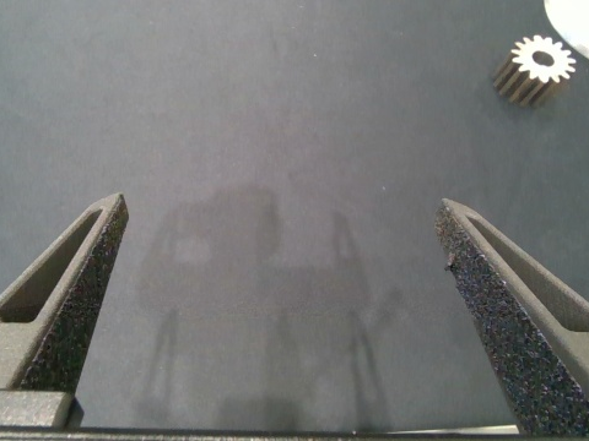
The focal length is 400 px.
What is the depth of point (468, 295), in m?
0.11
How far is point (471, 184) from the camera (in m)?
0.27
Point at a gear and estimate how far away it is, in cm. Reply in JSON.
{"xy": [535, 69], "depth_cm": 27.2}
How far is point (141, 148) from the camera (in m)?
0.27
